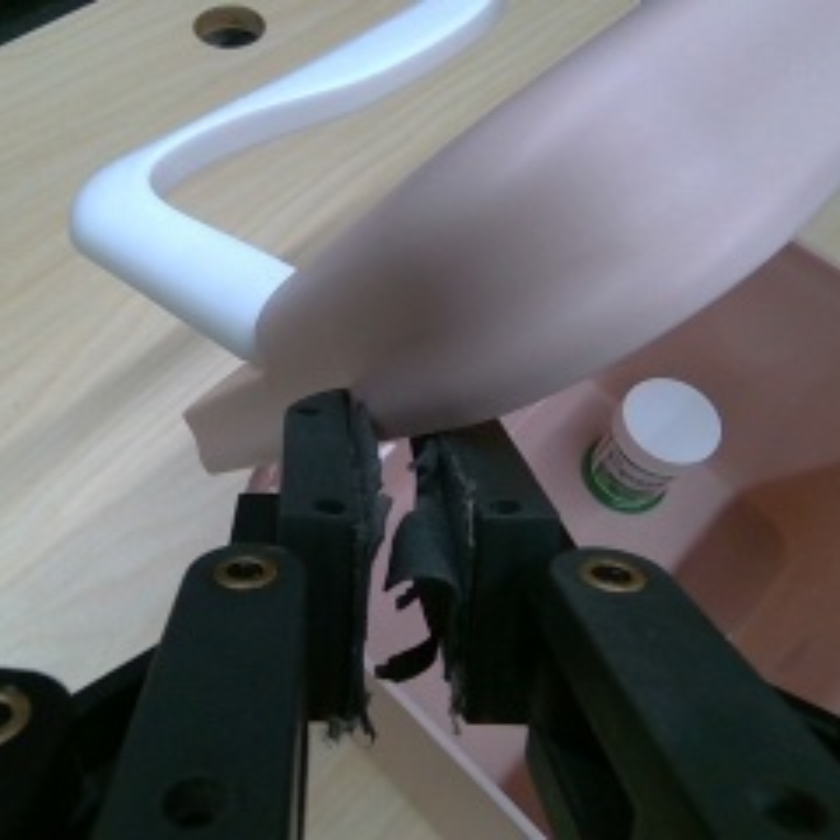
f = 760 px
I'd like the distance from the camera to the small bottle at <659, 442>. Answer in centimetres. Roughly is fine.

About 30 centimetres.

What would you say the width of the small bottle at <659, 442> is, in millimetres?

33 millimetres

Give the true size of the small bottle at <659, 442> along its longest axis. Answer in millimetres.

It comes to about 64 millimetres.

